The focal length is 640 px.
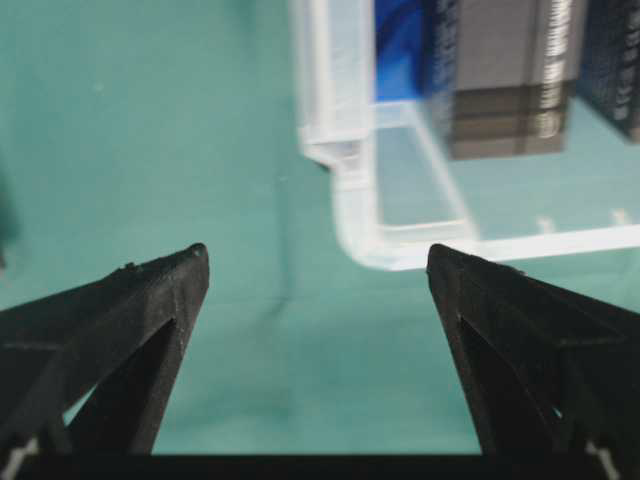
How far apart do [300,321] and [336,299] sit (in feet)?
0.110

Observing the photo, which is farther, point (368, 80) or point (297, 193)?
point (297, 193)

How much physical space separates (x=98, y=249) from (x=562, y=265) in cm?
33.0

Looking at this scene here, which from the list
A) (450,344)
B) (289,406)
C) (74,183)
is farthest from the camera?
(289,406)

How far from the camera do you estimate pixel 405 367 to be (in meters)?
0.506

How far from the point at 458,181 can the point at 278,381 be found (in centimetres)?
27.4

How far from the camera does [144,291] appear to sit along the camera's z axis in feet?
0.407

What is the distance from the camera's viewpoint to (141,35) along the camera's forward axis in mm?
365

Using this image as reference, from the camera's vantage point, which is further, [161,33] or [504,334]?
[161,33]

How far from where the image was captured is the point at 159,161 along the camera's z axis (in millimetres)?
407

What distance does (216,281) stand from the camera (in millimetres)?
458

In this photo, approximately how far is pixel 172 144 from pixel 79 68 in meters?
0.070

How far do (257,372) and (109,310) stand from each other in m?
0.406

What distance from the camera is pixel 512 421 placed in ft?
0.408

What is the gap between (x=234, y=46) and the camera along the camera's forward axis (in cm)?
37.0

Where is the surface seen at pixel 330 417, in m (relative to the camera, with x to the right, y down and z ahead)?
(0.017, 0.153, 0.534)

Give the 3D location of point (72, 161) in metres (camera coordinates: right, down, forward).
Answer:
(-0.151, -0.047, 0.405)

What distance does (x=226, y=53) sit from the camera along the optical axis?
372 mm

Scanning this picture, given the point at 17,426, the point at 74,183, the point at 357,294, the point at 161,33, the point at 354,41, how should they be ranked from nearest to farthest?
1. the point at 17,426
2. the point at 354,41
3. the point at 161,33
4. the point at 74,183
5. the point at 357,294

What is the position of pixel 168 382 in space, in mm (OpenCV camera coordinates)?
(-31, 33, 141)

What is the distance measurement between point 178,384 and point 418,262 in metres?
0.313

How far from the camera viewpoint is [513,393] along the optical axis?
12.9 cm

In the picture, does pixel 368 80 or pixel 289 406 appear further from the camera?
pixel 289 406
